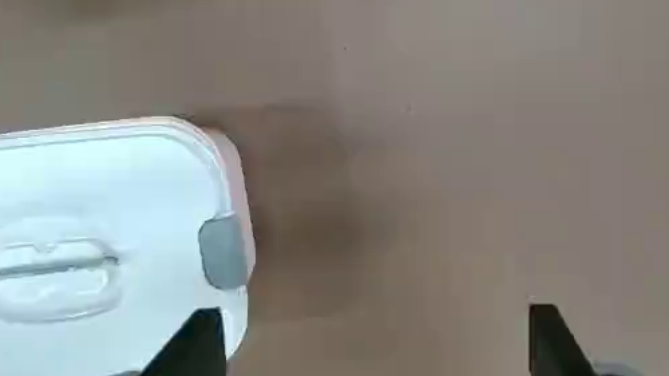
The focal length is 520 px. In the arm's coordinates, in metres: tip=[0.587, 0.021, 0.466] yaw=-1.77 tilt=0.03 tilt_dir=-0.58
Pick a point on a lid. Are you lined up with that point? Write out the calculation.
Lid: at (88, 245)
Spot straight below the gripper: (399, 140)
Gap right in the image ≈ -0.276 m
Gap up in the image ≈ -0.074 m
Image right, in the arm's axes = (cos(yaw), sin(yaw)) = (cos(-1.77), sin(-1.77)) = (-0.198, -0.980)
Image up, in the arm's axes = (-sin(yaw), cos(yaw)) = (0.980, -0.198)
Move = gap right × image right + gap up × image up = -0.276 × (-0.198, -0.980) + (-0.074) × (0.980, -0.198) = (-0.018, 0.285) m
Goal = tip + move = (0.587, 0.021) + (-0.018, 0.285) = (0.569, 0.306) m
Distance to move = √((-0.018)² + 0.285²) = 0.286 m
Lined up (within 0.02 m)? 0.286 ≥ 0.02, so no
